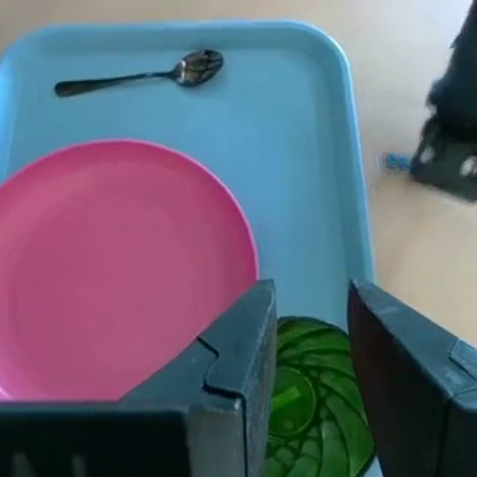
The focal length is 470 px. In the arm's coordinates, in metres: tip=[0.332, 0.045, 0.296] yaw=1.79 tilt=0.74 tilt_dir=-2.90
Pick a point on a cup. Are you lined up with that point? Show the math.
Cup: pixel (315, 393)
Going straight down, the gripper lands at: (293, 383)
Gap right in the image ≈ 0.018 m
Gap up in the image ≈ -0.008 m
Image right, in the arm's axes = (cos(yaw), sin(yaw)) = (cos(1.79), sin(1.79)) = (-0.217, 0.976)
Image up, in the arm's axes = (-sin(yaw), cos(yaw)) = (-0.976, -0.217)
Move = gap right × image right + gap up × image up = 0.018 × (-0.217, 0.976) + (-0.008) × (-0.976, -0.217) = (0.004, 0.019) m
Target = tip + move = (0.332, 0.045) + (0.004, 0.019) = (0.336, 0.064) m
Length of the move = √(0.004² + 0.019²) = 0.019 m
Lined up (within 0.02 m)? 0.019 < 0.02, so yes
